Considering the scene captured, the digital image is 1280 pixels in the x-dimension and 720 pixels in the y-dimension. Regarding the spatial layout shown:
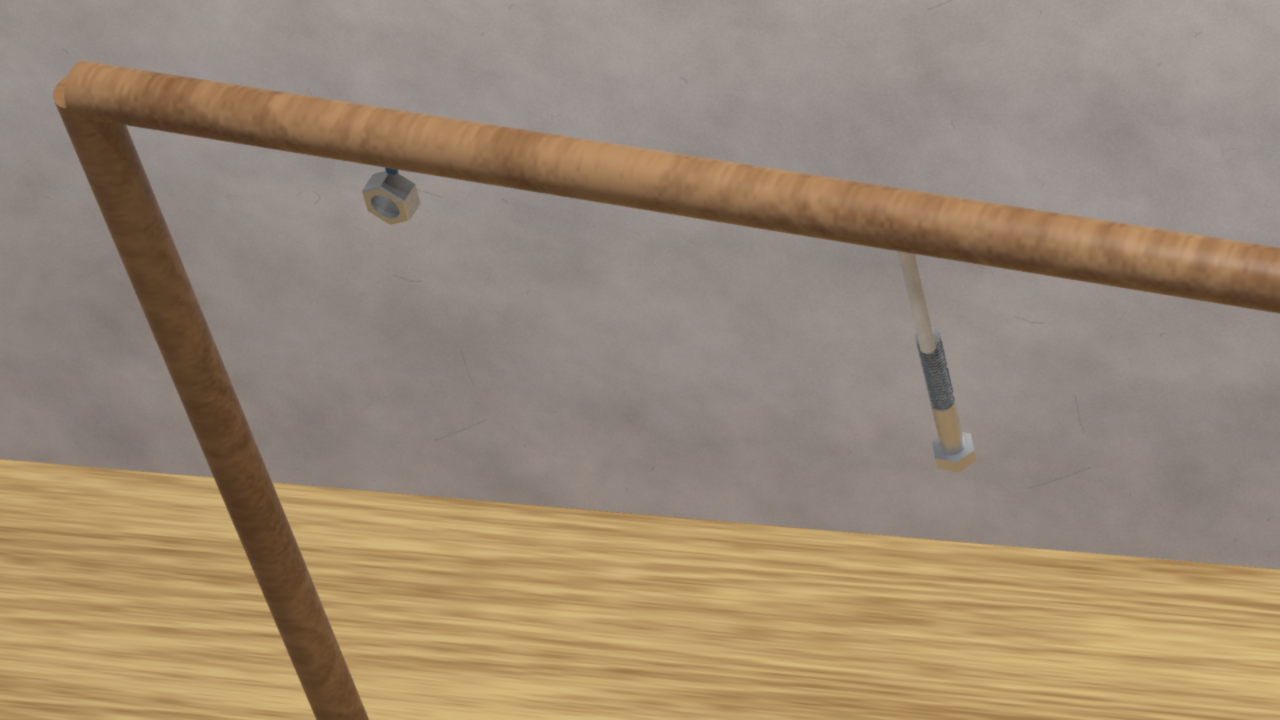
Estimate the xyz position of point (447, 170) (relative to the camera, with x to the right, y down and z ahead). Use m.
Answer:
(-0.037, -0.036, 0.784)

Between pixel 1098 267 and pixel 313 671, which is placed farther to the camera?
pixel 313 671

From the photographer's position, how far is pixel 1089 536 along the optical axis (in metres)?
1.490

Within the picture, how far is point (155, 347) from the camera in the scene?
1.566m

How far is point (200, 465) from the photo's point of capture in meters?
1.615

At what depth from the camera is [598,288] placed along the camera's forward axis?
4.805ft

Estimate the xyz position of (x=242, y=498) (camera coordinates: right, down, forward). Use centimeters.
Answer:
(-8.8, 3.1, 90.4)

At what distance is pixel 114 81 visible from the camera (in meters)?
0.815

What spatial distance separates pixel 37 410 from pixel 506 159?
34.28 inches

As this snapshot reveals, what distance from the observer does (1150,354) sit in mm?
1407

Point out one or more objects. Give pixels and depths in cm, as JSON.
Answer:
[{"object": "bolt", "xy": [945, 411], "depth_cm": 78.5}]

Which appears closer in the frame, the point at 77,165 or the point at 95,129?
the point at 95,129

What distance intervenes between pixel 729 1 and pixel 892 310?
14.8 cm

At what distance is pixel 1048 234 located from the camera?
731 millimetres

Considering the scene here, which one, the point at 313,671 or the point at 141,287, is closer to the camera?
the point at 141,287

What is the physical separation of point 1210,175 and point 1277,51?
0.063m

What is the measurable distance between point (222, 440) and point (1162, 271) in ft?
0.827

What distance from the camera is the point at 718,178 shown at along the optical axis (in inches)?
29.86
